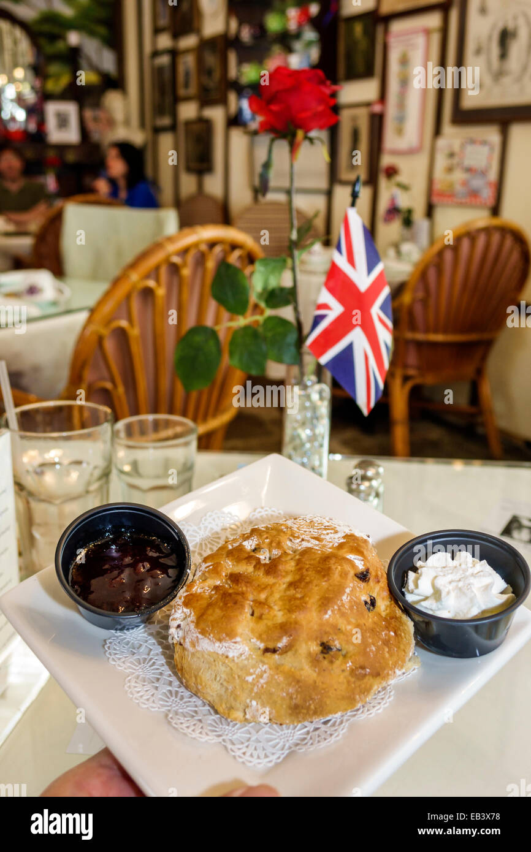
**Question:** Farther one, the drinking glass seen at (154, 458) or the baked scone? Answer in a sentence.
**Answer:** Comparing the drinking glass seen at (154, 458) with the baked scone, the object at greater depth is the drinking glass.

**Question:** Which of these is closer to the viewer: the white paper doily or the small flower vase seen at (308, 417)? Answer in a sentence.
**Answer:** Comparing the white paper doily with the small flower vase seen at (308, 417), the nearer to the camera is the white paper doily.

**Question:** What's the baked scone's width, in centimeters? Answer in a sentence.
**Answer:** The baked scone is roughly 9.9 cm across.

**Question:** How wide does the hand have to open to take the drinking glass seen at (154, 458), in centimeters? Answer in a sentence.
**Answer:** The drinking glass seen at (154, 458) measures 6.8 cm across.

